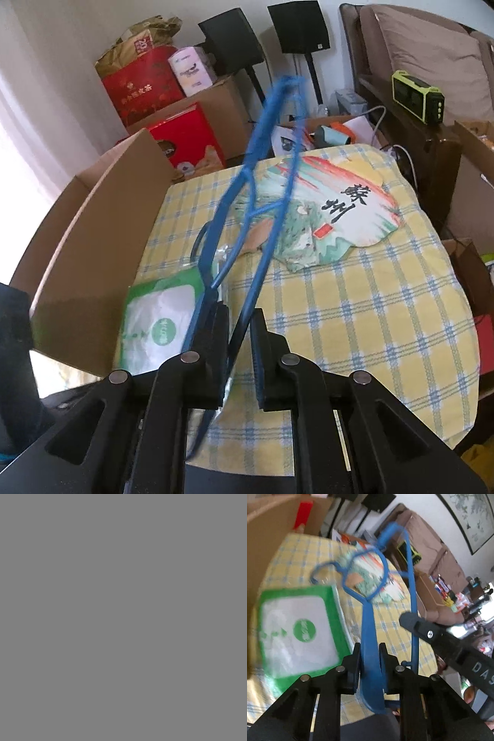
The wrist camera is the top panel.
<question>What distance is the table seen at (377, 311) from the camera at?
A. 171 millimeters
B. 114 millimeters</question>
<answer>A. 171 millimeters</answer>
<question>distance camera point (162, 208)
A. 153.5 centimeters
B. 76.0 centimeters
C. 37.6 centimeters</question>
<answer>C. 37.6 centimeters</answer>
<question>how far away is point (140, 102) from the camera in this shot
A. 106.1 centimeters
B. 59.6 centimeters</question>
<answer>B. 59.6 centimeters</answer>
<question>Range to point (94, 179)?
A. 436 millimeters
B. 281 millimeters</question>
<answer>A. 436 millimeters</answer>
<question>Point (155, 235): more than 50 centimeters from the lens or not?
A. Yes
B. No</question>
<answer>B. No</answer>
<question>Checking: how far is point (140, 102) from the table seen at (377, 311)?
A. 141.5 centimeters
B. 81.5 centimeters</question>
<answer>B. 81.5 centimeters</answer>
